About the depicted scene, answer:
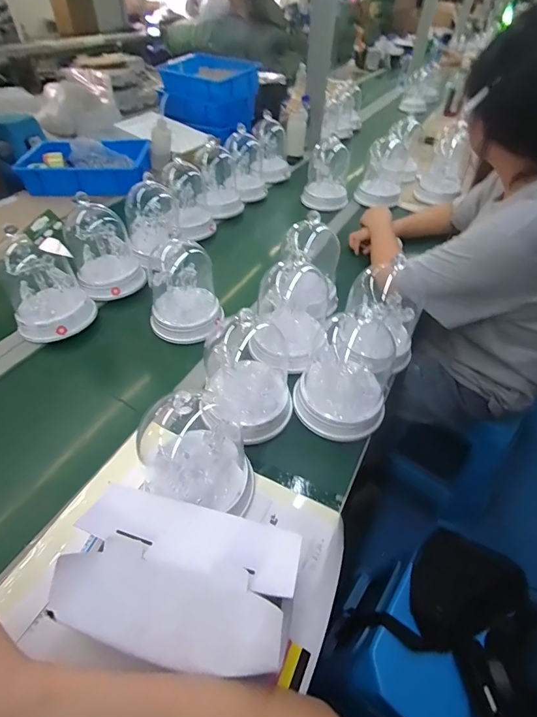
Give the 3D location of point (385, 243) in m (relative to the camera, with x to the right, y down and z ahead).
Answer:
(0.299, -0.294, 0.933)

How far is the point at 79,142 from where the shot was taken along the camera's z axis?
128.0cm

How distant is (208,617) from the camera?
0.33 metres

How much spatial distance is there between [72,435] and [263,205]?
0.96m

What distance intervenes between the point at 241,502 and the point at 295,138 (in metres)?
1.44

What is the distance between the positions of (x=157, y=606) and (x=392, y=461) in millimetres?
1051

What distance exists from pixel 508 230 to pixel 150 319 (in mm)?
695

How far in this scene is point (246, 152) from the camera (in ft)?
4.02

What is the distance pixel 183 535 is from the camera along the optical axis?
376 millimetres

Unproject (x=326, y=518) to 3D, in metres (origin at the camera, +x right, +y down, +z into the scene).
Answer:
(0.079, 0.220, 0.497)

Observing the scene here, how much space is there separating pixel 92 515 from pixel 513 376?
90.1cm

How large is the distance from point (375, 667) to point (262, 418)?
0.45 m

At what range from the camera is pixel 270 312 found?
665mm

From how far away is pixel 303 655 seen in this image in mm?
399

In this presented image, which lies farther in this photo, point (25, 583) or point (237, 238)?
point (237, 238)

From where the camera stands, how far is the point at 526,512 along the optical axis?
4.355 feet

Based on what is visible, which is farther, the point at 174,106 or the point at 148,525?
the point at 174,106

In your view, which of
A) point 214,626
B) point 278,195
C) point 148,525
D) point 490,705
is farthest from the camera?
point 278,195

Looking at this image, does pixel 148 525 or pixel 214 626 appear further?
pixel 148 525

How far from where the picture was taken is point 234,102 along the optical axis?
1499 mm

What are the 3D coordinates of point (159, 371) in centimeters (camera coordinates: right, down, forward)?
(-22.8, 2.6, 74.7)

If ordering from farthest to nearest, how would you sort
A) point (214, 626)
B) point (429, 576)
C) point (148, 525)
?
point (429, 576) > point (148, 525) > point (214, 626)

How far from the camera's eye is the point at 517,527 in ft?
4.27
